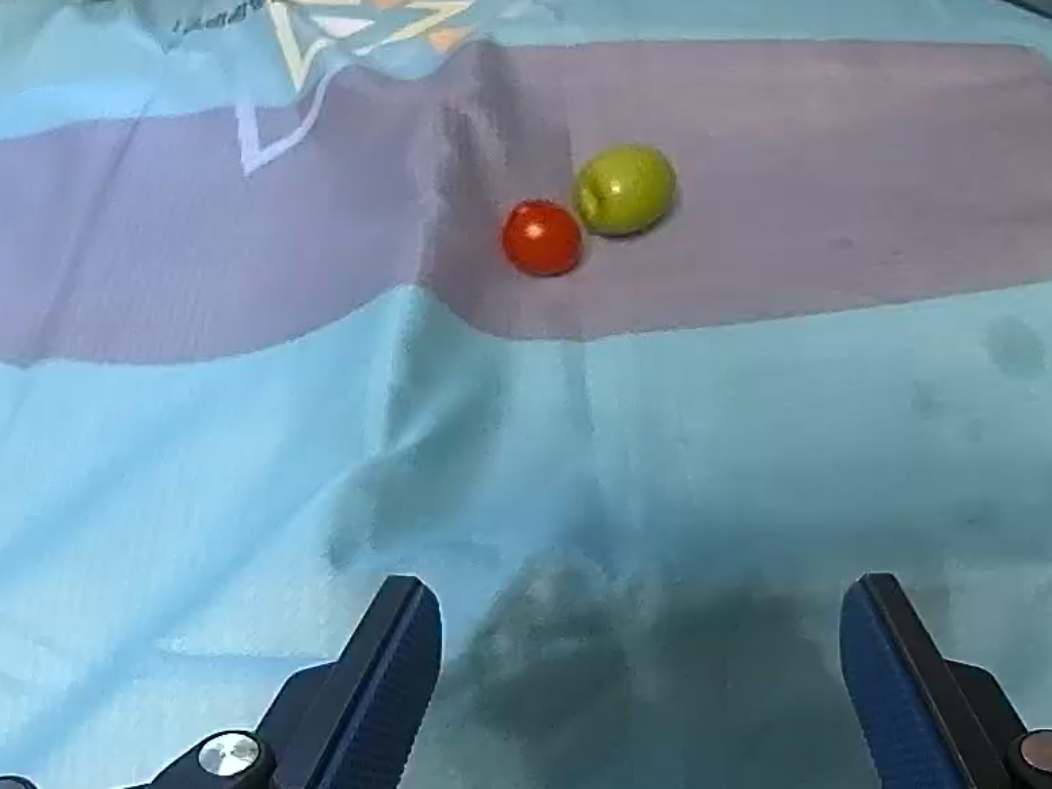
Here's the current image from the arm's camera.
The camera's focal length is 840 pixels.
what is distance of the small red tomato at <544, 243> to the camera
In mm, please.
287 millimetres.

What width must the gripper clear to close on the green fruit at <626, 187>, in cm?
3.9 centimetres.

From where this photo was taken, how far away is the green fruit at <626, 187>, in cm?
30.0 centimetres.

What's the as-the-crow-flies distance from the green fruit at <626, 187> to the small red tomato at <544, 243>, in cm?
3.8 centimetres.

